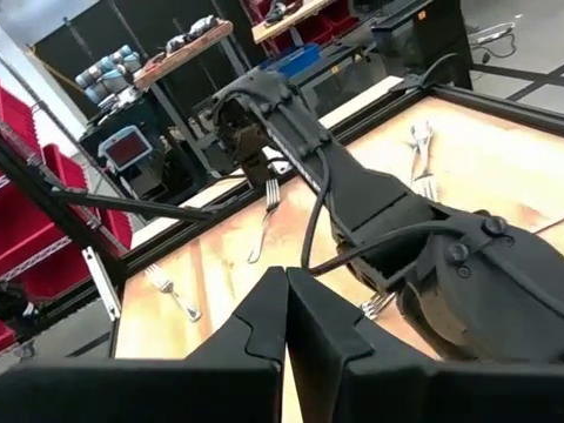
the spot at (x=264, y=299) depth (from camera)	8 centimetres
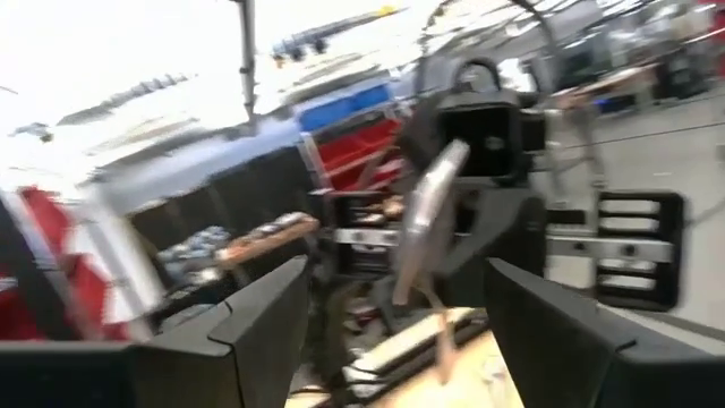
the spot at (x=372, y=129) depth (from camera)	373 centimetres
